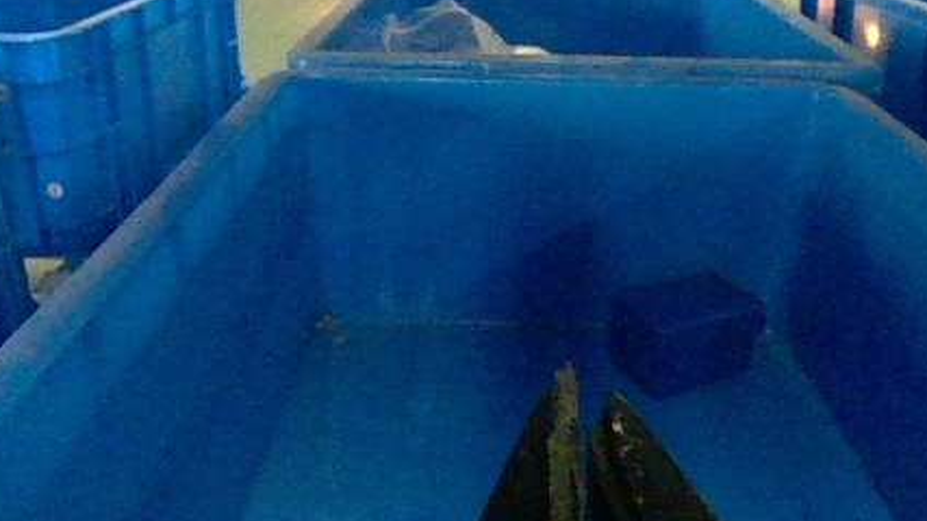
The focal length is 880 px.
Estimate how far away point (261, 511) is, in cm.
39.9
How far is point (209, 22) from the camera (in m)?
0.853
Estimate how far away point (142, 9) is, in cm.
68.0
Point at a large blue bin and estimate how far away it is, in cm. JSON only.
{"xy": [741, 35], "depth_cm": 76.0}
